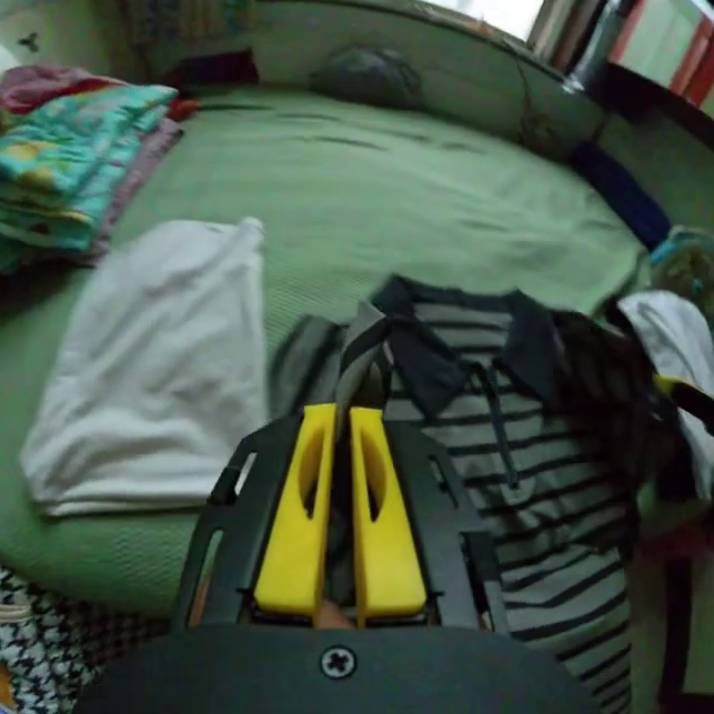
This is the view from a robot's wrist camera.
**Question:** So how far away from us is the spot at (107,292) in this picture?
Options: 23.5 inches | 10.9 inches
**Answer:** 10.9 inches

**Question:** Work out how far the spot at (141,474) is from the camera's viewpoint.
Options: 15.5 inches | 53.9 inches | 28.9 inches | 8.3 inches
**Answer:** 8.3 inches

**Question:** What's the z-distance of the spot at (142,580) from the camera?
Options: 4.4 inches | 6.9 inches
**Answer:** 6.9 inches

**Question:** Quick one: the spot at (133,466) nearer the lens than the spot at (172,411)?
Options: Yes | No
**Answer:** Yes

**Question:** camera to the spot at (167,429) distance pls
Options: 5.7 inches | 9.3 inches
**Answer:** 9.3 inches

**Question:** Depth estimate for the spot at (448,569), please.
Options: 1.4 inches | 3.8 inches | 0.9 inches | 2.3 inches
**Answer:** 2.3 inches

